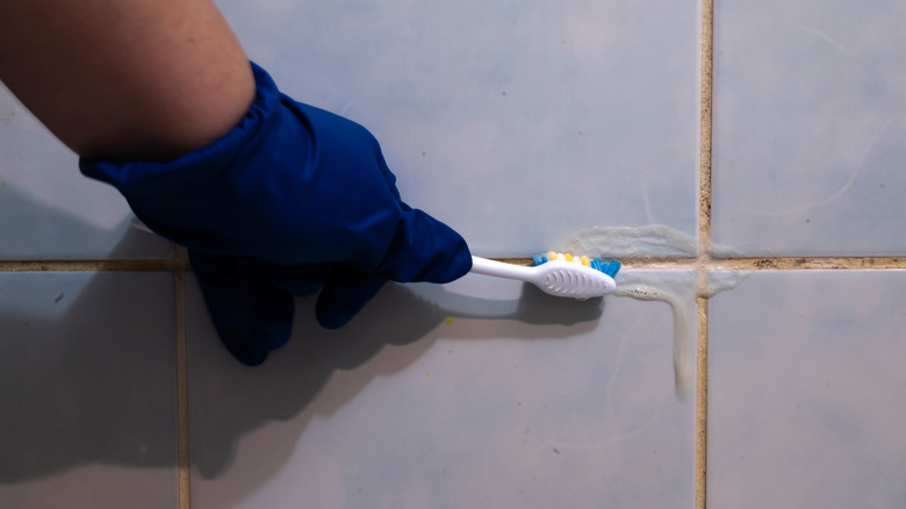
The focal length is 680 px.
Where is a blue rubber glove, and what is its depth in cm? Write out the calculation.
Pixel: (288, 221)
Edge pixels: (83, 172), (469, 259)
Span in pixels = sqrt((469 - 83)**2 + (259 - 172)**2) = 396 px
Actual span ~ 13.3 cm
Depth = focal length * actual span / span in pixels = 680 * 13.3 / 396 = 22.8 cm
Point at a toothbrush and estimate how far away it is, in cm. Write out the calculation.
Pixel: (540, 274)
Edge pixels: (132, 226), (613, 281)
Span in pixels = sqrt((613 - 132)**2 + (281 - 226)**2) = 484 px
Actual span ~ 18.8 cm
Depth = focal length * actual span / span in pixels = 680 * 18.8 / 484 = 26.4 cm
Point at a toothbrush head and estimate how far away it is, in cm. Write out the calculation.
Pixel: (577, 259)
Edge pixels: (532, 255), (619, 267)
Span in pixels = sqrt((619 - 532)**2 + (267 - 255)**2) = 88 px
Actual span ~ 3.5 cm
Depth = focal length * actual span / span in pixels = 680 * 3.5 / 88 = 27.0 cm
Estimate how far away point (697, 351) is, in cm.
27.8
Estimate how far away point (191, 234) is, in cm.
21.7
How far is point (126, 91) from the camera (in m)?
0.19
